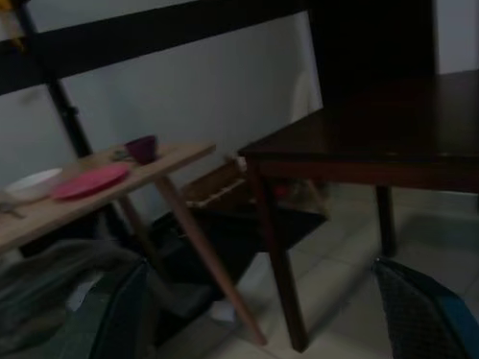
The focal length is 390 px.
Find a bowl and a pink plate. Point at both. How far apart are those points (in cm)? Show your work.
Bowl: pixel (36, 186), depth ≈ 96.3 cm
Pink plate: pixel (102, 178), depth ≈ 97.6 cm
Difference in the image plane ≈ 16.0 cm
Depth difference = 97.6 − 96.3 = 1.3 cm
Distance = √(difference in the image plane² + depth difference²) = √(16.0² + 1.3²) = 16.1 cm
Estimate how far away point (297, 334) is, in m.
1.083
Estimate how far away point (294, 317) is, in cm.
106.0
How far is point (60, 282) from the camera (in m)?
1.051
